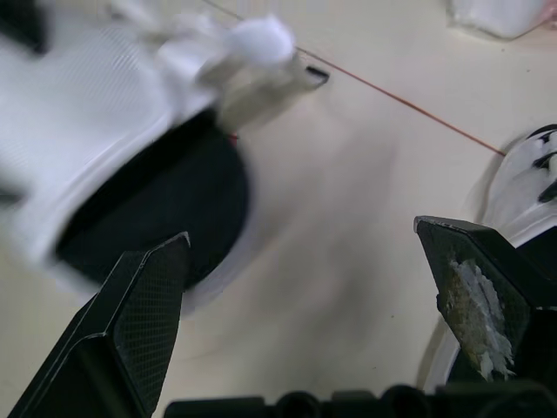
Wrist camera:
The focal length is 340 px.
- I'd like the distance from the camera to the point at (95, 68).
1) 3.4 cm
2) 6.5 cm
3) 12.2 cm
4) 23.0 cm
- 3) 12.2 cm
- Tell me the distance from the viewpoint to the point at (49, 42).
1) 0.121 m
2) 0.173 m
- 1) 0.121 m
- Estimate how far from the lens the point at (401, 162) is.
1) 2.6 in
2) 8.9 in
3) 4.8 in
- 2) 8.9 in
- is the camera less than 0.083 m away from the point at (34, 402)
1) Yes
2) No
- 1) Yes
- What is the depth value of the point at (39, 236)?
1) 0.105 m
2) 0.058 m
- 1) 0.105 m
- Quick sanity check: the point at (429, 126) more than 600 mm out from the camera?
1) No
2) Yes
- 1) No
